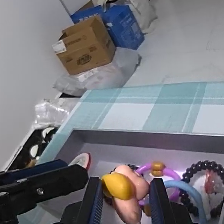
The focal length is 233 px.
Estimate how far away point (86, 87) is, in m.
1.138
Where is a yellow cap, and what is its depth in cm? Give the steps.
Pixel: (125, 192)
Edge pixels: (115, 172), (121, 199)
Size in pixels = sqrt((121 - 115)^2 + (199 - 172)^2) = 28 px
True size: about 1.4 cm
Depth = focal length * true size / size in pixels = 233 * 1.4 / 28 = 11.7 cm
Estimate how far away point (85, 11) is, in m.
1.250
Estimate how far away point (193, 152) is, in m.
0.202
